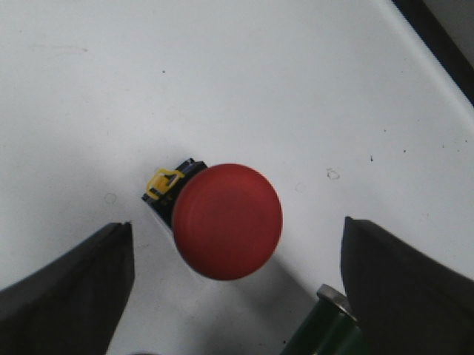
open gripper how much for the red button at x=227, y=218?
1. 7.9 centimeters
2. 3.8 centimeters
2
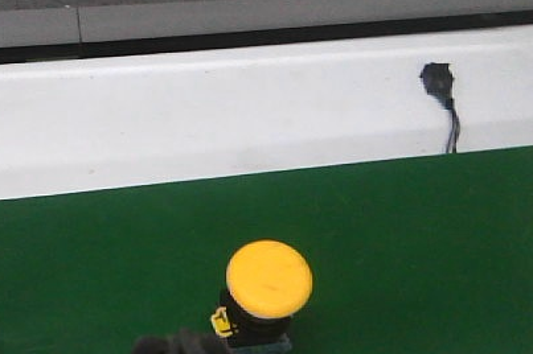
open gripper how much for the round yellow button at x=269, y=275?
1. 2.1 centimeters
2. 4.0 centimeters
2
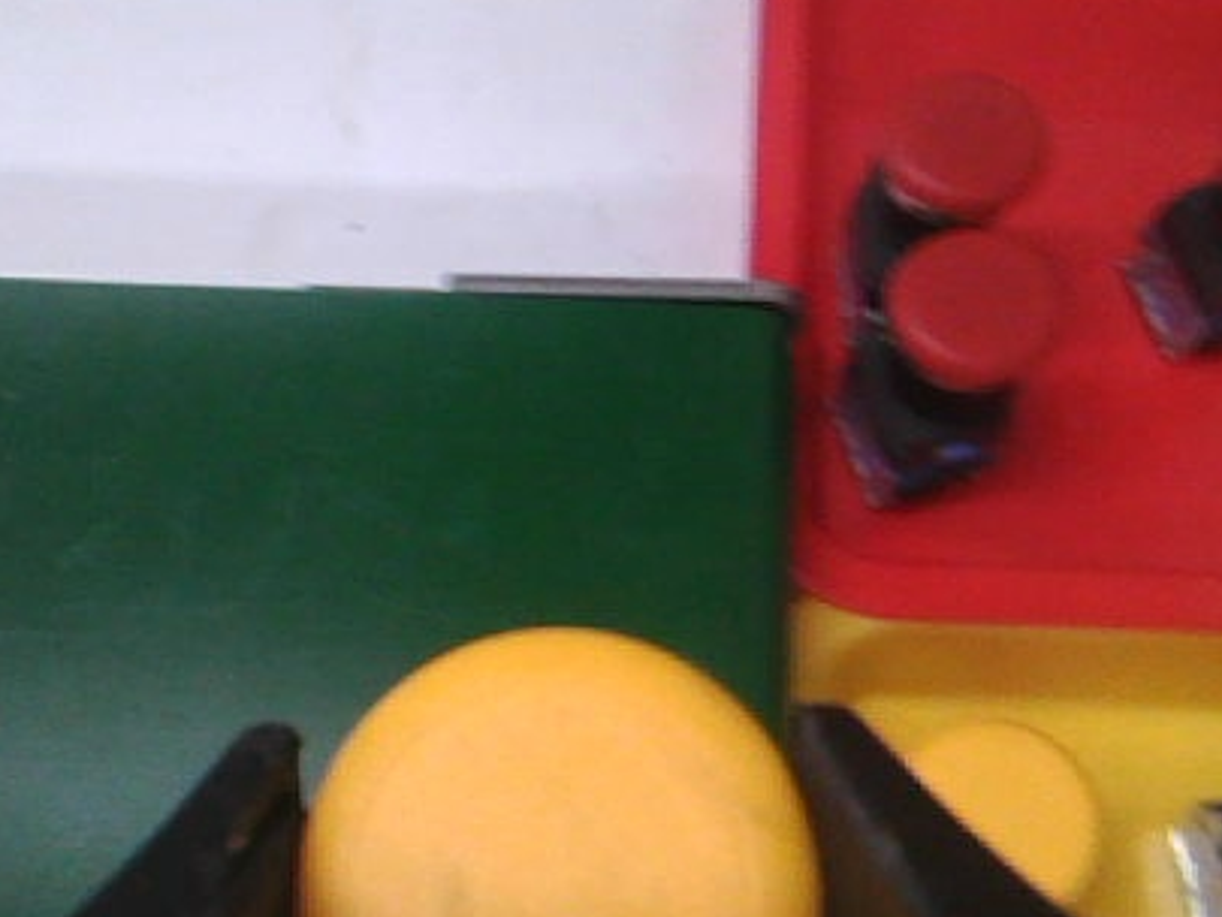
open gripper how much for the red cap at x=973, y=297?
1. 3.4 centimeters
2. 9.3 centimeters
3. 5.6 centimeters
1
